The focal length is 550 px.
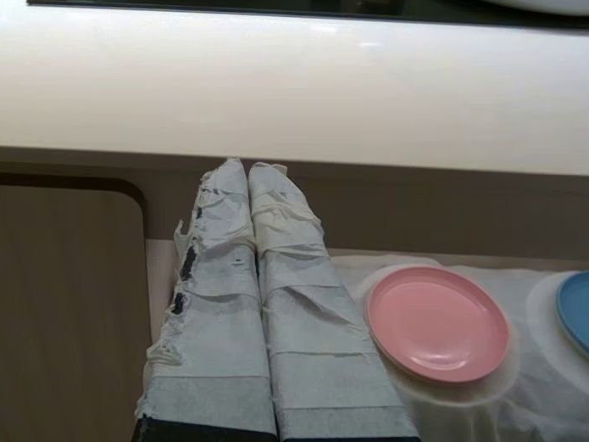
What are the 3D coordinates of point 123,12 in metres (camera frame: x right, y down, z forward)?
(-0.191, -0.235, 0.592)

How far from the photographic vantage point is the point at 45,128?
41.7 cm

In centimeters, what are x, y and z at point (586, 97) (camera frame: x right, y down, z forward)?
(26.5, -11.4, 55.7)

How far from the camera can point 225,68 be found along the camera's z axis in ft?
1.71

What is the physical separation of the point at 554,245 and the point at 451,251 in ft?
0.28

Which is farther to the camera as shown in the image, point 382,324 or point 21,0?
point 382,324

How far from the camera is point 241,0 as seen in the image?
64.6 cm

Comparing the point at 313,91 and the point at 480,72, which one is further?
the point at 480,72

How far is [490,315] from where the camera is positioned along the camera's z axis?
0.86 metres

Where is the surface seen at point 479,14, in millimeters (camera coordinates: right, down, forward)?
(211, -240, 680)

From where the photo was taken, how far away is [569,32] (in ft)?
2.19

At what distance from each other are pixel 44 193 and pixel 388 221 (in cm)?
28.5

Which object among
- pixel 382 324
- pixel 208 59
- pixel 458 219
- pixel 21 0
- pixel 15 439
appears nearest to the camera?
pixel 458 219

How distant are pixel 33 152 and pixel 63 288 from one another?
0.508 feet

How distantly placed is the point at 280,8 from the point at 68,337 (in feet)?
1.43

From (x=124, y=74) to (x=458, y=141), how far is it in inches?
11.74

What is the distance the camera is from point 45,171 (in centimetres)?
41.1

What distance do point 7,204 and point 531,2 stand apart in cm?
60.5

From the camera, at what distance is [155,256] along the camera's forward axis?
1.673 ft

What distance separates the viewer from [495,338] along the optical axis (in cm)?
83.8

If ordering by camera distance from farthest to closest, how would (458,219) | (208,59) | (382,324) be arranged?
1. (382,324)
2. (208,59)
3. (458,219)

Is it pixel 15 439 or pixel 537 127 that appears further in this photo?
pixel 15 439

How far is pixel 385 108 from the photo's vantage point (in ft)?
1.64
